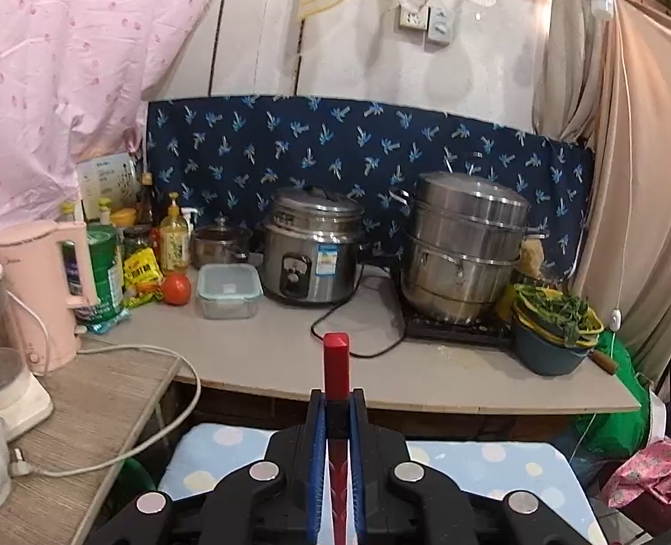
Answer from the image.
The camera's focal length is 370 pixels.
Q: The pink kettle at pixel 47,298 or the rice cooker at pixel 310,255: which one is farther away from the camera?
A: rice cooker
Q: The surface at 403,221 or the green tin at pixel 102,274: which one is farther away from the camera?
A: surface at 403,221
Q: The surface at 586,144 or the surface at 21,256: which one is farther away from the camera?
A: surface at 586,144
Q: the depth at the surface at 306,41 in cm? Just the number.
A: 101.6
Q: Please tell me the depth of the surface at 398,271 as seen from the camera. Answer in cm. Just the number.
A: 113.7
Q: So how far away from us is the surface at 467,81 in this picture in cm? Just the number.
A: 105.3
